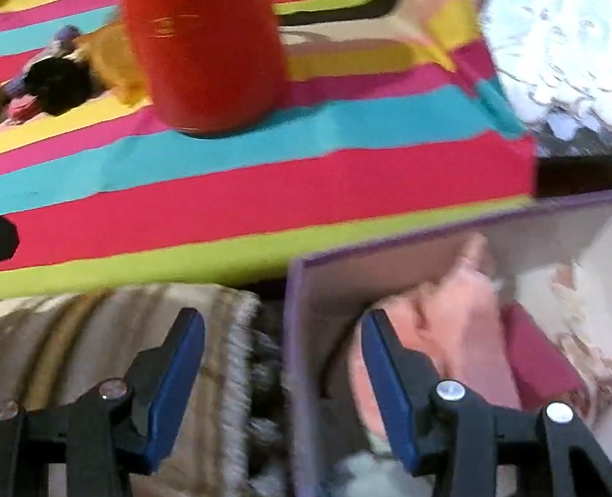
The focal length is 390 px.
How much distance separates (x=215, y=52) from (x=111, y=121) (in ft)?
0.559

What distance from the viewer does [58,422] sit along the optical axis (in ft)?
0.217

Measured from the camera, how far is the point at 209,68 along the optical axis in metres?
0.259

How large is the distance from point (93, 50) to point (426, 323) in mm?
424

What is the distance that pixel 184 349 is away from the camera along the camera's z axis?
0.323 ft

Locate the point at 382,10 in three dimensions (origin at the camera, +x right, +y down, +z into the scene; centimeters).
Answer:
(10.2, -29.9, 41.3)

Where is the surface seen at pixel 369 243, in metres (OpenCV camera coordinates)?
(0.039, -0.003, 0.237)

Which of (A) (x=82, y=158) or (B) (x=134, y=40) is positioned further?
(A) (x=82, y=158)

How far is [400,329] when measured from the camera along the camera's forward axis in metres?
0.257

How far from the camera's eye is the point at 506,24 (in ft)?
2.277

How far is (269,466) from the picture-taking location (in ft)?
0.550

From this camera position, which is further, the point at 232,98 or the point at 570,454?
the point at 232,98

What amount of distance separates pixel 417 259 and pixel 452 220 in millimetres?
37

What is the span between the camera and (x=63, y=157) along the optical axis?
12.99 inches

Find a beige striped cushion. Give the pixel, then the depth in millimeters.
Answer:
(41, 376), 147 millimeters

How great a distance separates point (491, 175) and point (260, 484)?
0.260m

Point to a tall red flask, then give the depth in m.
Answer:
(197,8), 0.221 m

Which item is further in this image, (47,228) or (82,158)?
(82,158)

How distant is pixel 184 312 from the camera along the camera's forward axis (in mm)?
114

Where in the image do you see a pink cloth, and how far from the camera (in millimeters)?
(460, 320), 216 millimeters

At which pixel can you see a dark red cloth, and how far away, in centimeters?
(538, 364), 23.1 centimeters
